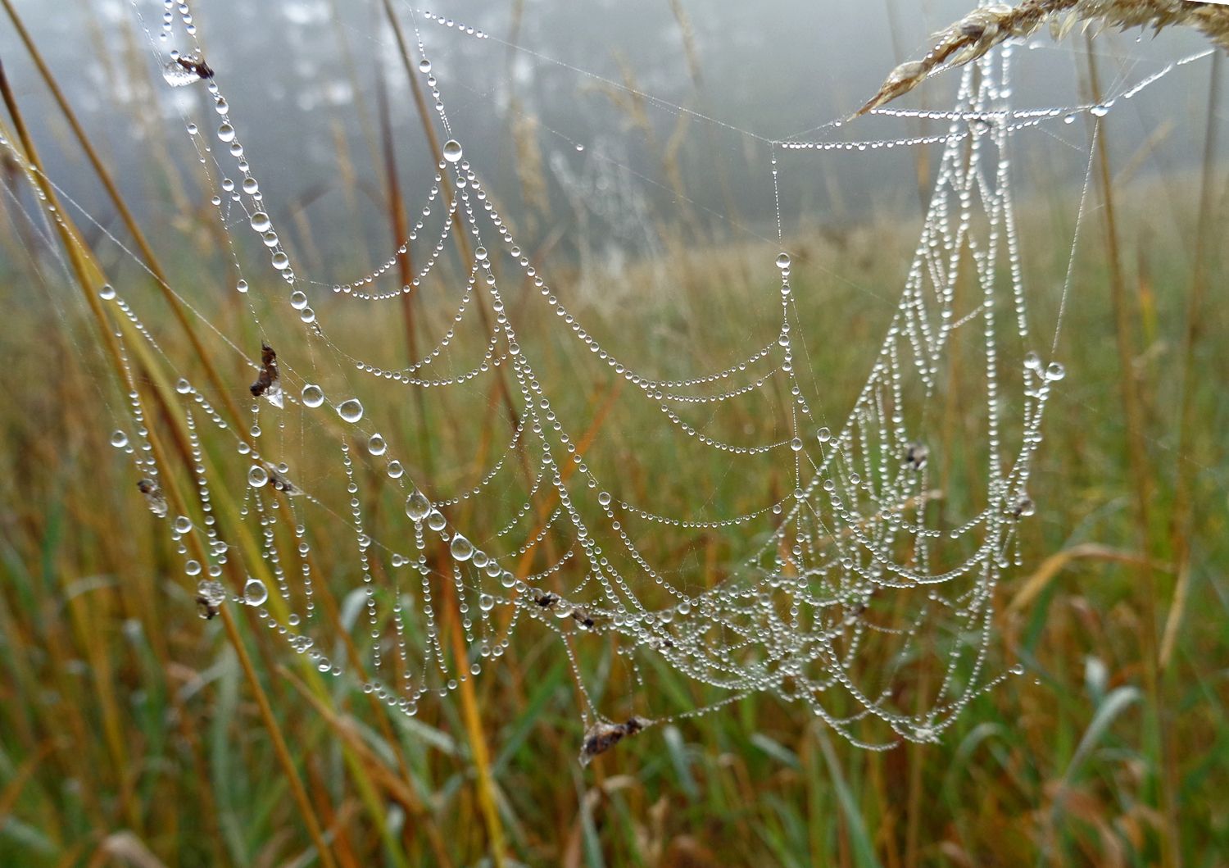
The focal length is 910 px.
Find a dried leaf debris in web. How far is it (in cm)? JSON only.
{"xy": [609, 737], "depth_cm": 15.3}
